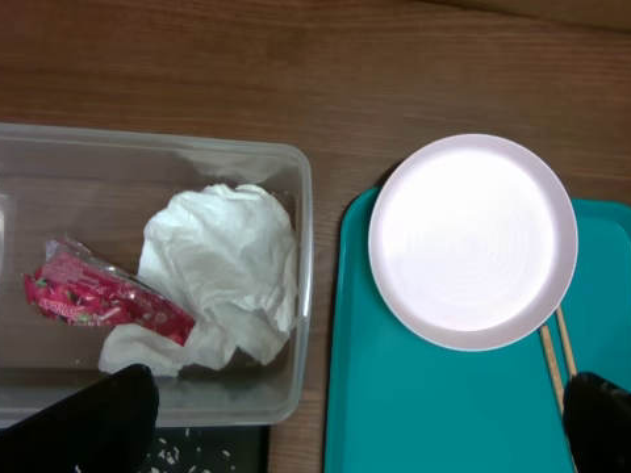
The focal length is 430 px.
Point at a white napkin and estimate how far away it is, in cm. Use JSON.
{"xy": [220, 255], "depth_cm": 34.8}
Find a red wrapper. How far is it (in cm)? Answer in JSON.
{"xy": [82, 291], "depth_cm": 32.6}
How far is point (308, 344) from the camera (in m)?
0.374
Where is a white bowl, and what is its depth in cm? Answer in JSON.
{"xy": [473, 227], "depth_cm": 39.0}
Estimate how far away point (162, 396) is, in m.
0.318
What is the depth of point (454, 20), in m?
0.432
